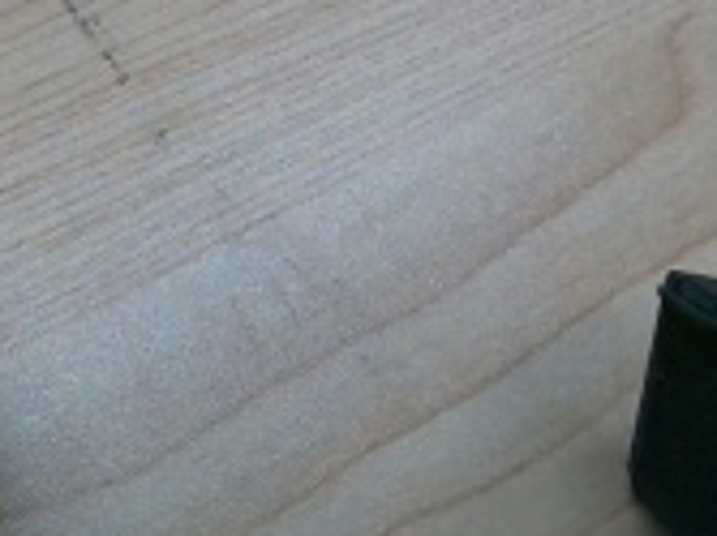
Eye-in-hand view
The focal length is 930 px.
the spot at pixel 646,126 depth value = 13.0 cm.
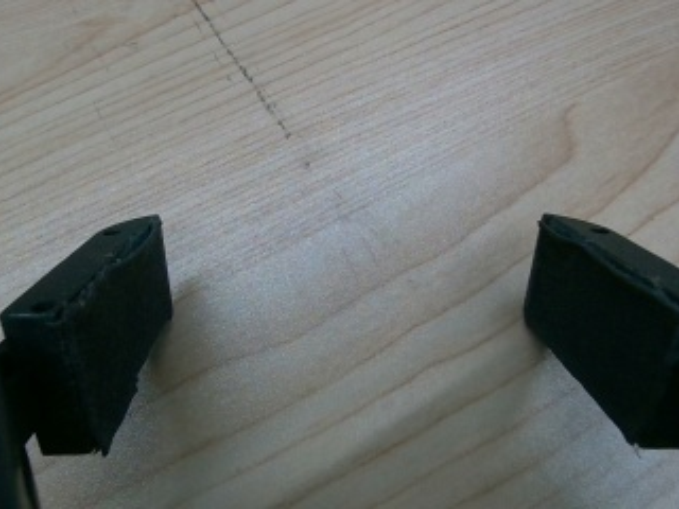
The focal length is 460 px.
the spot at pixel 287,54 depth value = 13.0 cm.
